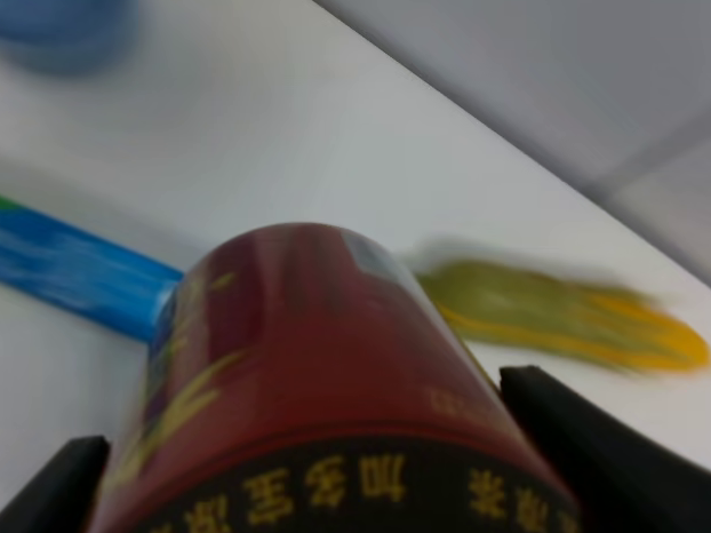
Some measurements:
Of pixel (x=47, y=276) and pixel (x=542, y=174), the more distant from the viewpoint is pixel (x=542, y=174).
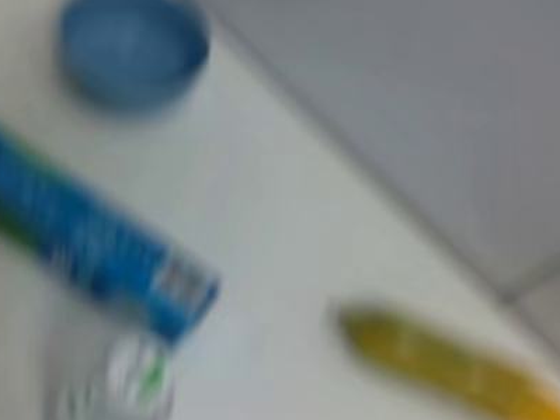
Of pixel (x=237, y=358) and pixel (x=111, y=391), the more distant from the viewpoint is pixel (x=237, y=358).
